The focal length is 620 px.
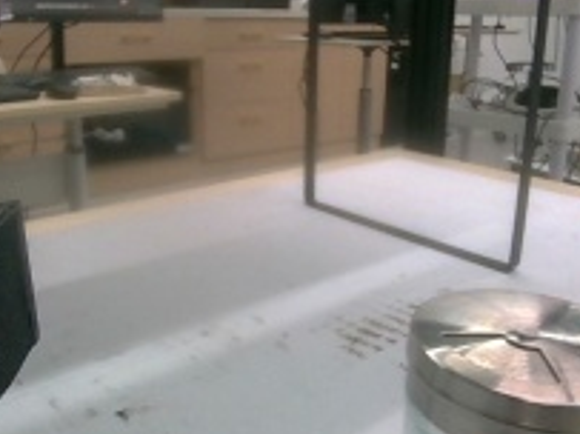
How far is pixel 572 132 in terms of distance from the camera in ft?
5.655

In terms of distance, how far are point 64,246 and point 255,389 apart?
0.222 meters

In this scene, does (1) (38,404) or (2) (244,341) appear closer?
(1) (38,404)

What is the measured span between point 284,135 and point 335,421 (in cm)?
311.8

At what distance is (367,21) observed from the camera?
2.120 m

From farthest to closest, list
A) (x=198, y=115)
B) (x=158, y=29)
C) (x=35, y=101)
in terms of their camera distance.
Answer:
(x=198, y=115) → (x=158, y=29) → (x=35, y=101)

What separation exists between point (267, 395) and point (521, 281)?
0.211m

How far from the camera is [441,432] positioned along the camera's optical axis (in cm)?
12.8

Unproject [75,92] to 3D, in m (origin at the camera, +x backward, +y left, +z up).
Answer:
(-1.384, 0.489, 0.284)

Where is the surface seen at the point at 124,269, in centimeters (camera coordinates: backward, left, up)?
(-40.9, 11.0, -3.5)

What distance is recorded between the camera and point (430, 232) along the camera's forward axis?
495 millimetres

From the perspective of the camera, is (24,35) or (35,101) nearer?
(35,101)

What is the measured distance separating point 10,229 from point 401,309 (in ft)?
1.008

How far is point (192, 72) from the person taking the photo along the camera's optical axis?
2908 millimetres

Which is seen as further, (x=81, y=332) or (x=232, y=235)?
(x=232, y=235)

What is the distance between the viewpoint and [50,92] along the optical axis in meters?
1.383

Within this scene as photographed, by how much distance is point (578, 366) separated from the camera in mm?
127

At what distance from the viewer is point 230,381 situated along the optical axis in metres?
0.294

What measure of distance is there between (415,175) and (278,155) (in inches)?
107.26

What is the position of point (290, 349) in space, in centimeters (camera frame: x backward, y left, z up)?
(-32.3, 0.1, -6.8)

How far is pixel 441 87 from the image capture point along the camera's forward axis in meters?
1.586

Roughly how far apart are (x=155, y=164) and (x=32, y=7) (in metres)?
1.285

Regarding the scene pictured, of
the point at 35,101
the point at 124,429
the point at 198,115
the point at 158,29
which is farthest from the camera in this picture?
the point at 198,115
